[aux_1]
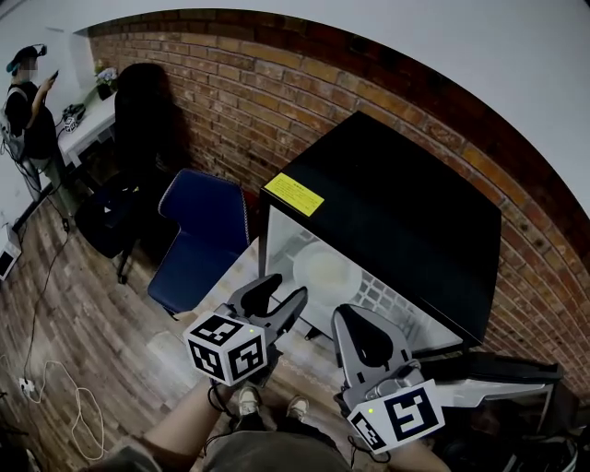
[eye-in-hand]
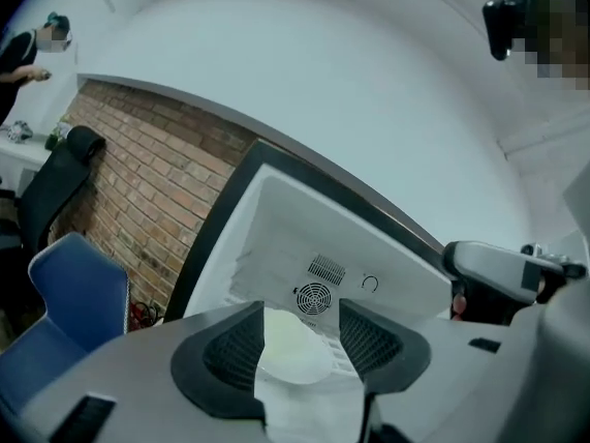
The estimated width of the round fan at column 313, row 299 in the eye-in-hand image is 80 millimetres.
